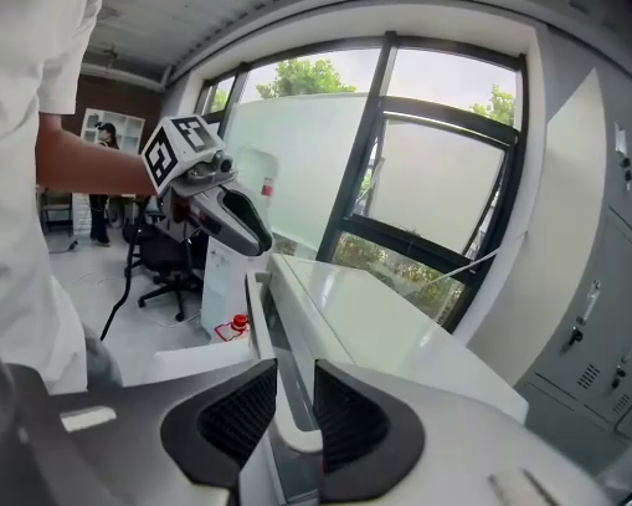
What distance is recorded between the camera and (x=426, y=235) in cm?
115.5

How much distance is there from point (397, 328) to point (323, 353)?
123mm

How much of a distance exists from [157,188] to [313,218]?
1233 mm

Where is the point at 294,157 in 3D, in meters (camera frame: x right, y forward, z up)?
(-0.155, 1.424, 0.763)

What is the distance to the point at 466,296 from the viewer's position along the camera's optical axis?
2.891 feet

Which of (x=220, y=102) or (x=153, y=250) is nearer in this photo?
(x=153, y=250)

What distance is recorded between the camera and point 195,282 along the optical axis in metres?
1.44

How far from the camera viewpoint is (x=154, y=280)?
1388 mm

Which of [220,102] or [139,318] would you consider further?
[220,102]

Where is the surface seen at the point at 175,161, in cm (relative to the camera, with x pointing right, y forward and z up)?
(-14.2, 15.6, 9.9)

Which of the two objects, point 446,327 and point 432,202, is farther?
point 432,202

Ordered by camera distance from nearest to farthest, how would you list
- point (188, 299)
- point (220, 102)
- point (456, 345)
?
point (456, 345) < point (188, 299) < point (220, 102)

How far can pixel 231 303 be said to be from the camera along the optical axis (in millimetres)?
1010

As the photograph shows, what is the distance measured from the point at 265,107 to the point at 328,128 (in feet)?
2.59

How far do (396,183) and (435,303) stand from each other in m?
0.80

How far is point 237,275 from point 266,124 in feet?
4.69

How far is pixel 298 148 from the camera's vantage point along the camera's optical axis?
1.41 m

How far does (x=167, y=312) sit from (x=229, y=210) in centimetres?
148.0

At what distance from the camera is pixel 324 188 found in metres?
1.31

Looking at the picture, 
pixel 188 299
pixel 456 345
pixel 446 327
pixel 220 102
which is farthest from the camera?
pixel 220 102

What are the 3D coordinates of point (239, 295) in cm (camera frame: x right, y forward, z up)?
(-46.0, 105.1, -25.1)

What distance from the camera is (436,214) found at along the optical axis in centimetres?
110.2

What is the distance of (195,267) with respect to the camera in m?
1.25
